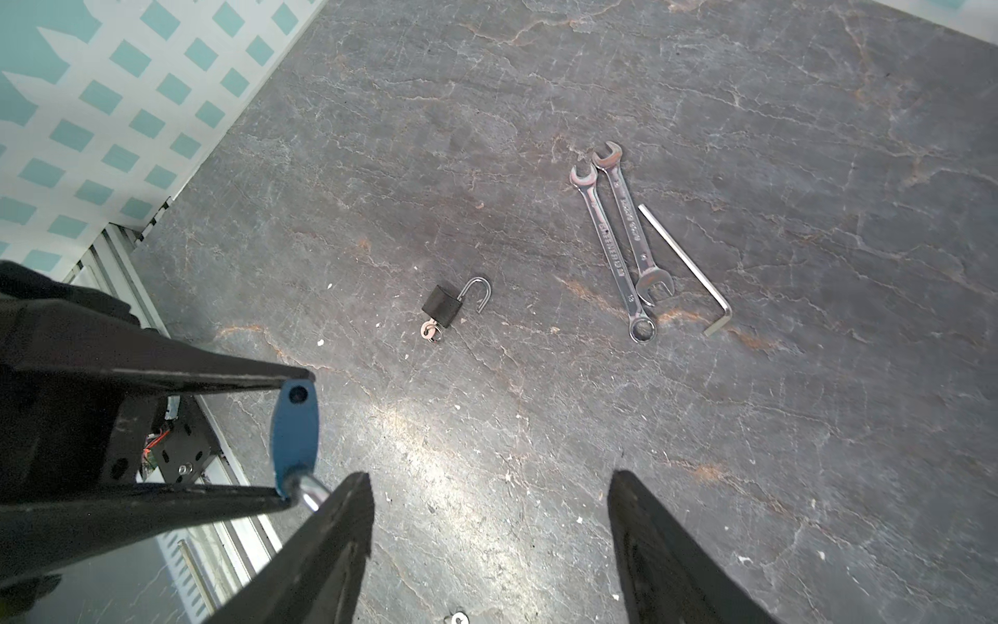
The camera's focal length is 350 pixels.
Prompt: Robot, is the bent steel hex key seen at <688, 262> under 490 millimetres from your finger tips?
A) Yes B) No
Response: A

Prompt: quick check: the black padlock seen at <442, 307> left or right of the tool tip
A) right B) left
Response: B

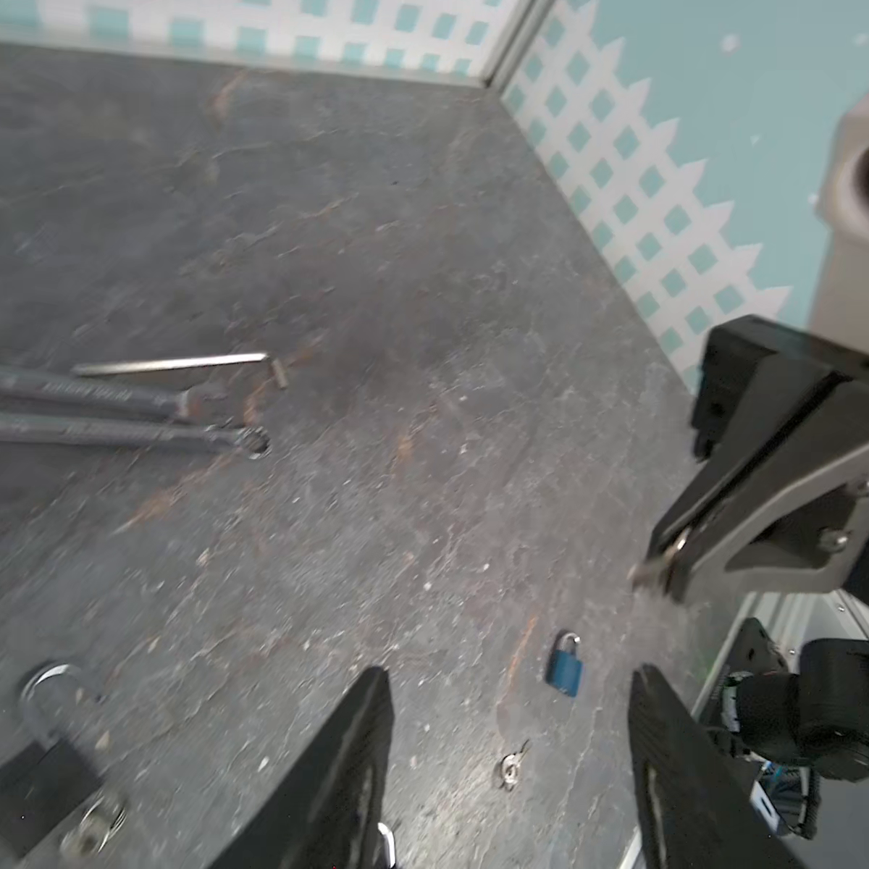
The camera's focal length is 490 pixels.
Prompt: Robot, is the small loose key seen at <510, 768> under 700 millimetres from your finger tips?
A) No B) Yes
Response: B

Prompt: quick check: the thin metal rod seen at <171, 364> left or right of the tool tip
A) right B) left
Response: B

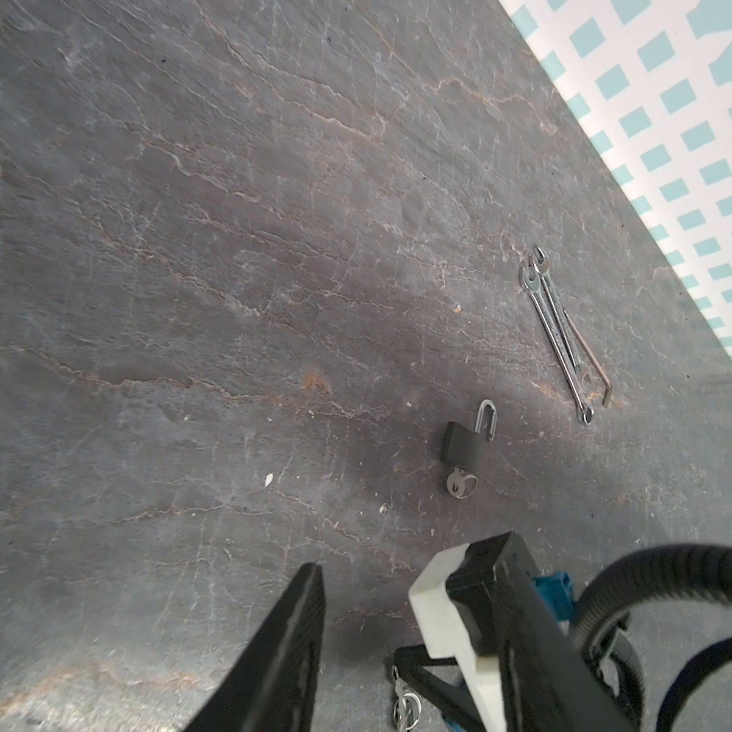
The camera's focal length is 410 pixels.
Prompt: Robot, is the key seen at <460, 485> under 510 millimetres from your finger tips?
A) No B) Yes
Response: B

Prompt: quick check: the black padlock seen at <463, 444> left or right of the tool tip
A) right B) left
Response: A

